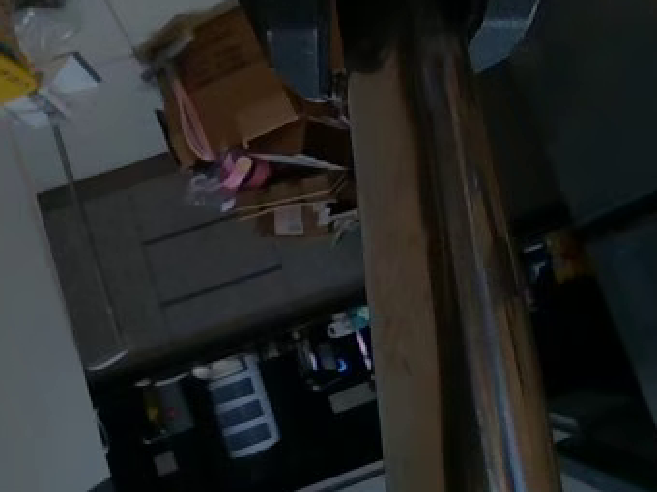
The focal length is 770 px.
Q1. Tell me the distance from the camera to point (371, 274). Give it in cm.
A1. ~8.4 cm.

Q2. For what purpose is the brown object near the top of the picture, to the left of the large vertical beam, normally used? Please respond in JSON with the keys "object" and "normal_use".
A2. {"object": "cardboard box", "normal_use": "storing, packing or transporting items"}

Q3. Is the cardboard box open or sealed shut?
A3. Open

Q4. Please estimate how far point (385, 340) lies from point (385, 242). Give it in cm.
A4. ~1.1 cm.

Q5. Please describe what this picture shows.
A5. The picture shows a dimly lit, cluttered indoor space viewed past a gripper, with a large brown beam-like object and a shiny surface in the foreground, and a cardboard box, pink items and assorted objects on dark surfaces behind.

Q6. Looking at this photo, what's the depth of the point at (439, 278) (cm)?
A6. ~7.9 cm.

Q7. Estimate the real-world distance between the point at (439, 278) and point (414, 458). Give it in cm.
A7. ~1.9 cm.

